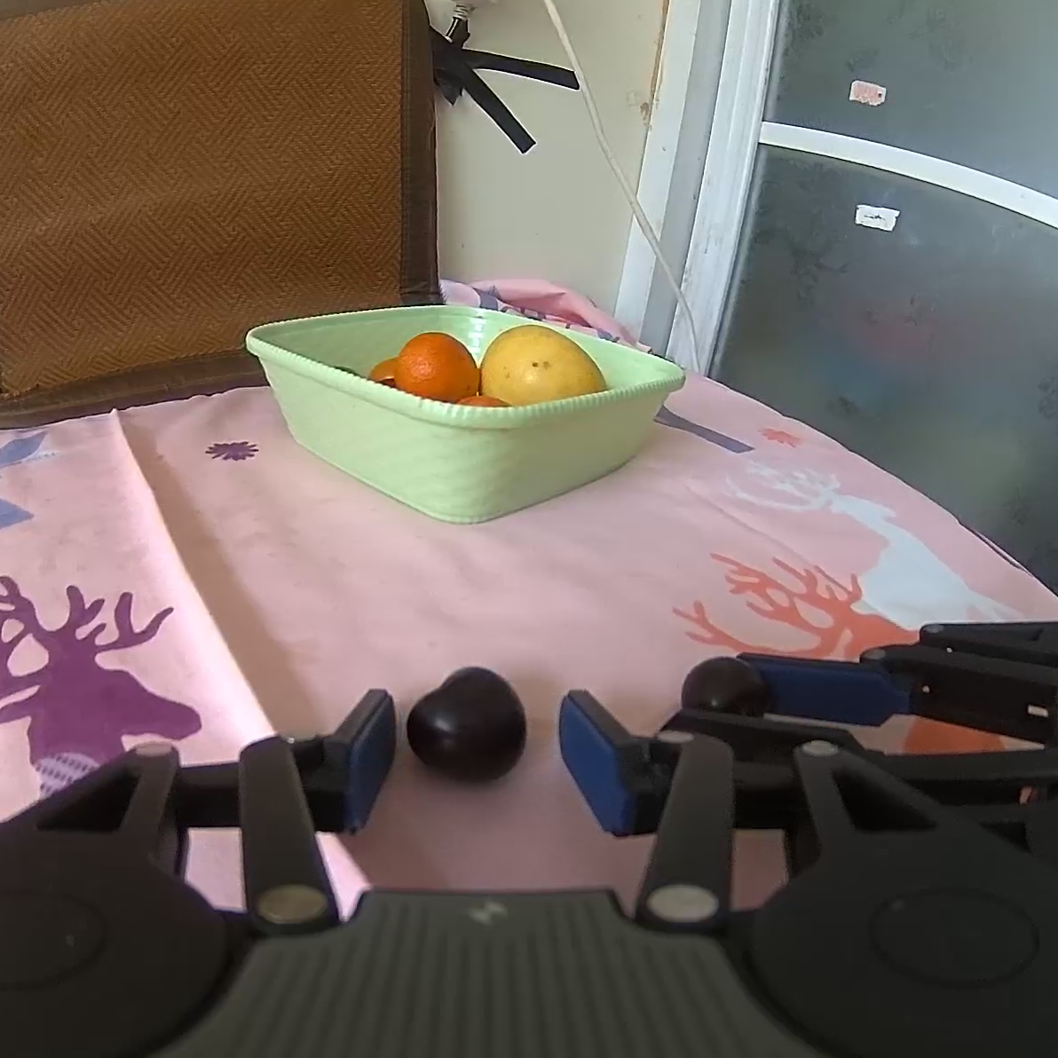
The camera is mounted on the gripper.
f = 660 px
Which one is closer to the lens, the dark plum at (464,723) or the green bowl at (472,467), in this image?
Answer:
The dark plum, it seems.
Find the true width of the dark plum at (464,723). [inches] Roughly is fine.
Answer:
Approximately 1 inch.
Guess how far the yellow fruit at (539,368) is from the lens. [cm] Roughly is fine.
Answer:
Looks like 29 centimeters.
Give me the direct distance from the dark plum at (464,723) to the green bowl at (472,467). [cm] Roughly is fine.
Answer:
About 12 centimeters.
